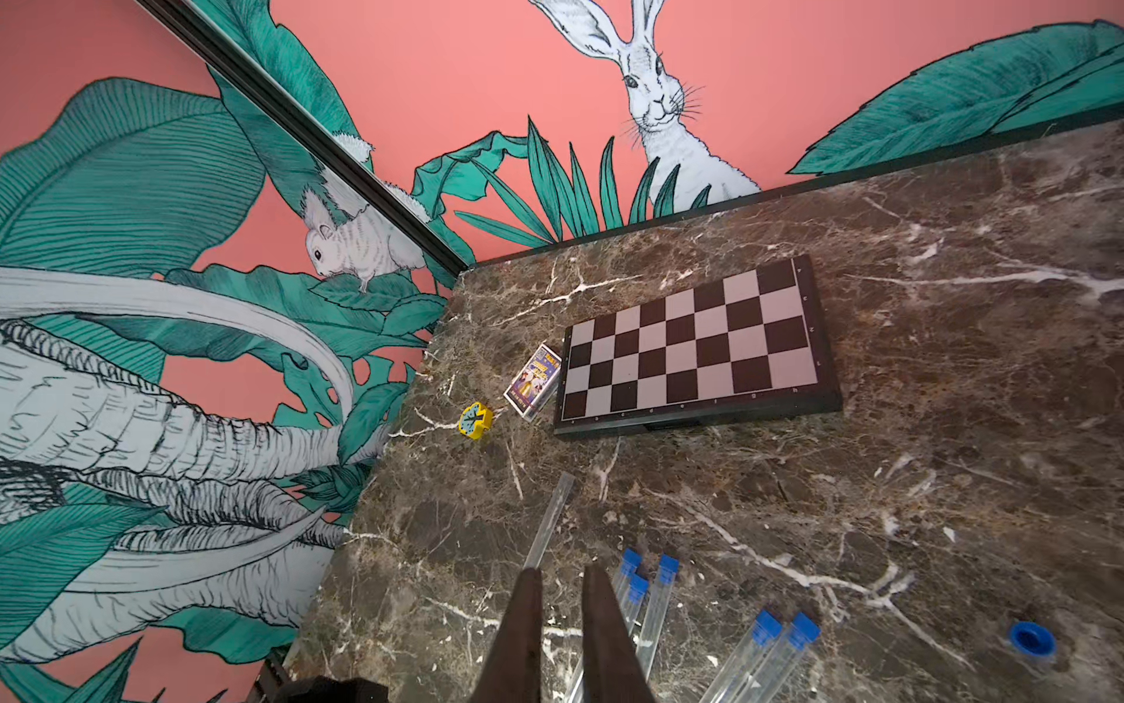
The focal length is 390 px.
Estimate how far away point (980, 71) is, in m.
0.336
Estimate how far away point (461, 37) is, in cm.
46.3
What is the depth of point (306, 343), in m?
0.666
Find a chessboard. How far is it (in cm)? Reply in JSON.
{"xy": [720, 352], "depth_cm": 38.2}
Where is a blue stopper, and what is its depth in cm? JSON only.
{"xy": [805, 631], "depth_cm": 27.4}
